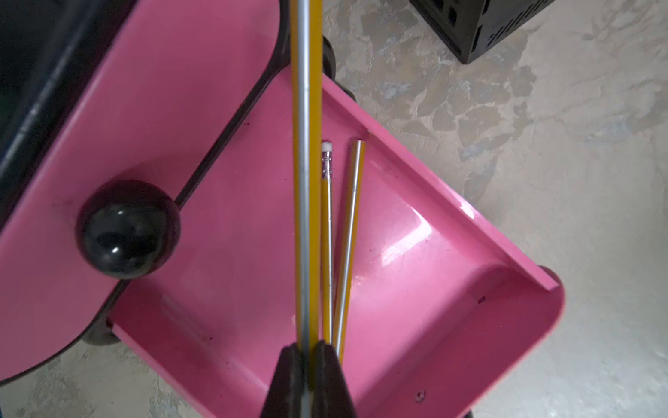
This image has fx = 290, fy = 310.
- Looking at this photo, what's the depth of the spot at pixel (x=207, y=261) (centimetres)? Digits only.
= 17.1
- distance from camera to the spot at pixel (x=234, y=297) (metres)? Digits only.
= 0.174
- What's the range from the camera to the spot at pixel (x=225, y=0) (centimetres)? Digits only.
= 7.9
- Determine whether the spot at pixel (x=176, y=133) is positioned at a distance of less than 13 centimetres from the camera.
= yes
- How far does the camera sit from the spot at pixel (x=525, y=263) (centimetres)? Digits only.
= 13.8
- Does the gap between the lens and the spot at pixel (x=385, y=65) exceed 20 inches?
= no
